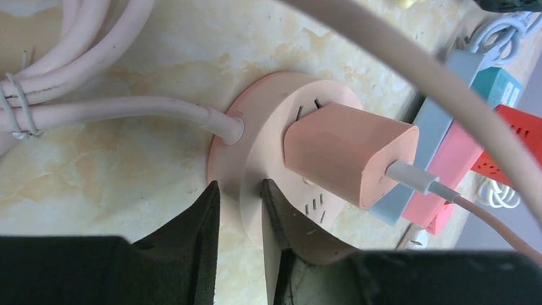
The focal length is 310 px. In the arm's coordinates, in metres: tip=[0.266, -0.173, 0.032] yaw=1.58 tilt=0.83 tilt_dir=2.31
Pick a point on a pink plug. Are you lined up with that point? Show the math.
Pink plug: pixel (349, 150)
Going straight down, the gripper lands at: (241, 186)
Gap right in the picture ≈ 0.018 m
Gap up in the picture ≈ 0.027 m
Picture right, in the arm's axes = (cos(yaw), sin(yaw)) = (cos(1.58), sin(1.58)) = (-0.009, 1.000)
Picture up, in the arm's axes = (-sin(yaw), cos(yaw)) = (-1.000, -0.009)
Move = gap right · picture right + gap up · picture up = 0.018 · (-0.009, 1.000) + 0.027 · (-1.000, -0.009) = (-0.027, 0.018) m
Goal = tip + move = (0.266, -0.173) + (-0.027, 0.018) = (0.239, -0.155) m
Distance to move = √((-0.027)² + 0.018²) = 0.032 m
Lined up (within 0.02 m)? 0.032 ≥ 0.02, so no
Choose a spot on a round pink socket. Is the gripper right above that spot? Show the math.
Round pink socket: pixel (255, 153)
Going straight down, the gripper lands at: (241, 186)
Gap right in the picture ≈ 0.001 m
Gap up in the picture ≈ 0.019 m
Picture right, in the arm's axes = (cos(yaw), sin(yaw)) = (cos(1.58), sin(1.58)) = (-0.009, 1.000)
Picture up, in the arm's axes = (-sin(yaw), cos(yaw)) = (-1.000, -0.009)
Move = gap right · picture right + gap up · picture up = 0.001 · (-0.009, 1.000) + 0.019 · (-1.000, -0.009) = (-0.019, 0.001) m
Goal = tip + move = (0.266, -0.173) + (-0.019, 0.001) = (0.247, -0.172) m
Distance to move = √((-0.019)² + 0.001²) = 0.019 m
Lined up (within 0.02 m)? 0.019 < 0.02, so yes
